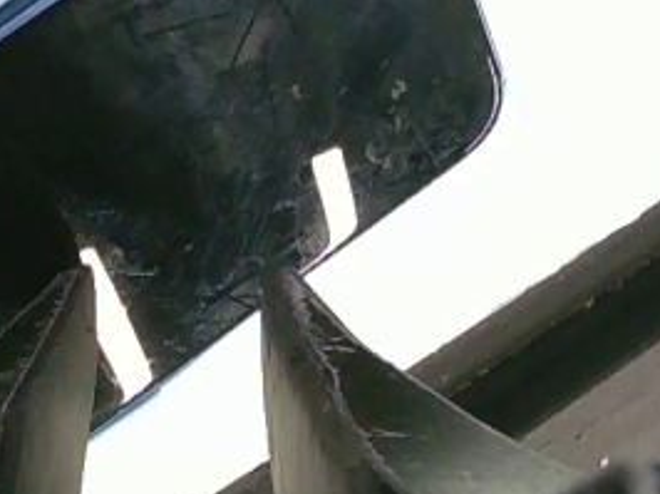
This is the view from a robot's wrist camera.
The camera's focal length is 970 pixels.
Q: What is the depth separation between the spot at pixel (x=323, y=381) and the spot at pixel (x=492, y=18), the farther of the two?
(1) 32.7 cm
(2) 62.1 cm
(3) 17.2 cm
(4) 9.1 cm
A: (4) 9.1 cm
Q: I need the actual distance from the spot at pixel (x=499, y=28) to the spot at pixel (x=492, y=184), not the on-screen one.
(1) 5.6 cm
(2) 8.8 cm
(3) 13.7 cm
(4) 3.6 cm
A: (4) 3.6 cm
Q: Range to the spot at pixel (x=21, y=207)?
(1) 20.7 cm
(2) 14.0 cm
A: (2) 14.0 cm
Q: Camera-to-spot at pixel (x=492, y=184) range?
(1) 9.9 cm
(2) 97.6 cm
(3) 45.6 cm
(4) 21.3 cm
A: (4) 21.3 cm
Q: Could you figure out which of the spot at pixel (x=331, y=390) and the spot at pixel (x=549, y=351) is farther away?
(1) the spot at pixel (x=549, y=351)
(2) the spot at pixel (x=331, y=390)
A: (1) the spot at pixel (x=549, y=351)
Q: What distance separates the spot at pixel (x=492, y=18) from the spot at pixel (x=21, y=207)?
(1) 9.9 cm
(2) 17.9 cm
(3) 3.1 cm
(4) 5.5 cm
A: (1) 9.9 cm
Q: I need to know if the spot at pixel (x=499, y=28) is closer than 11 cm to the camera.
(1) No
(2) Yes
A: (1) No
